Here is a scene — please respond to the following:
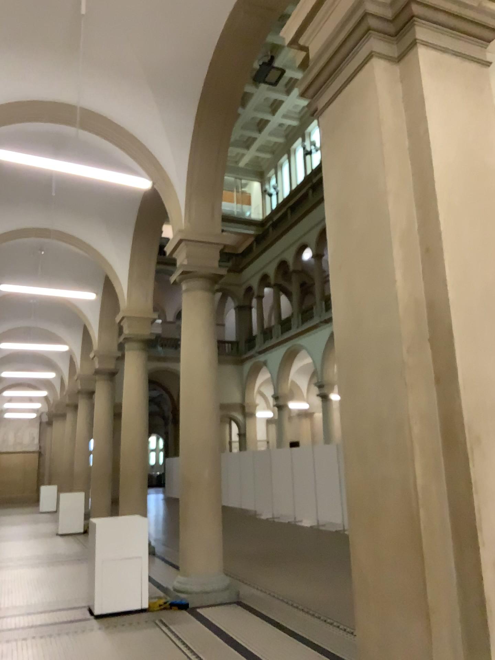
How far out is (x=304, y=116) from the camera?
157 inches

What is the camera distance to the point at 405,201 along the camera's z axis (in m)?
3.11

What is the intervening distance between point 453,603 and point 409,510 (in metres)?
0.44

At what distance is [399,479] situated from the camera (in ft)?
9.31

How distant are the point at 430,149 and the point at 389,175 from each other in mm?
257

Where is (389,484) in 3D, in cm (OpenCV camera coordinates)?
(74, 82, 291)

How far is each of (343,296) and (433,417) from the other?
0.95 meters

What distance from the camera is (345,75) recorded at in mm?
3535

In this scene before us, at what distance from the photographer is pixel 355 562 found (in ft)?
9.96

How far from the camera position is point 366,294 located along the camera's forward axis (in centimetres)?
318

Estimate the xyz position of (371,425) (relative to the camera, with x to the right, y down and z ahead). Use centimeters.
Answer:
(68, 54, 307)

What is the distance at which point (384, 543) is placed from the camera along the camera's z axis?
9.51 feet

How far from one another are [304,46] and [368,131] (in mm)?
1137

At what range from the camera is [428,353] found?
285 cm

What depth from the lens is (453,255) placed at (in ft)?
9.59

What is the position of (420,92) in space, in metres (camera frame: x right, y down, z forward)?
(0.98, -1.34, 3.16)
